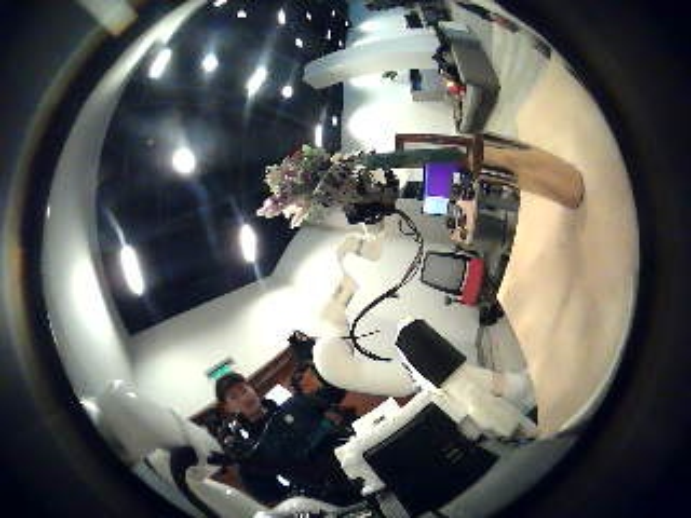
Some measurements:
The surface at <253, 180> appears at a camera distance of 2.57 m.
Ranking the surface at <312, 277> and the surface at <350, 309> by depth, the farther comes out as the surface at <312, 277>.
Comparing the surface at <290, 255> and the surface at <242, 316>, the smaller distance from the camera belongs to the surface at <242, 316>.
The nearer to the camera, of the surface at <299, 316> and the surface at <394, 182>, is the surface at <394, 182>.
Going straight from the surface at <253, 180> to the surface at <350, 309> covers 2.72 m.
